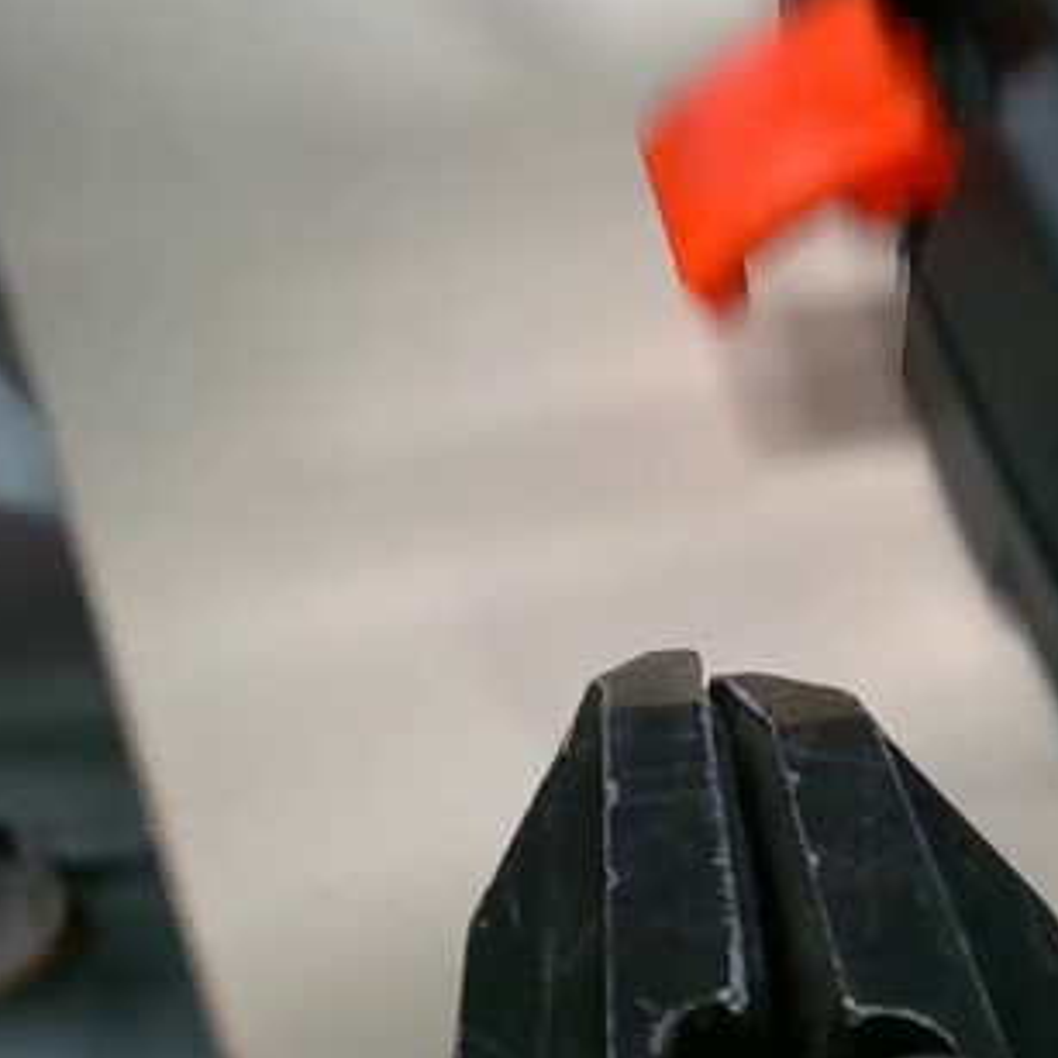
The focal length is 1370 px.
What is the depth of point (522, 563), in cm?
18.6
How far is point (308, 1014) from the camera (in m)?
0.16
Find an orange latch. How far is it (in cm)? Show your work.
Pixel: (821, 112)
Edges: (659, 198), (927, 71)
Apparent span = sqrt((927 - 659)^2 + (198 - 71)^2) = 297 px
Real span: about 3.6 cm
Distance from the camera = focal length * real span / apparent span = 1370 * 3.6 / 297 = 16.6 cm
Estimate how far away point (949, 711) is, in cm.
17.8
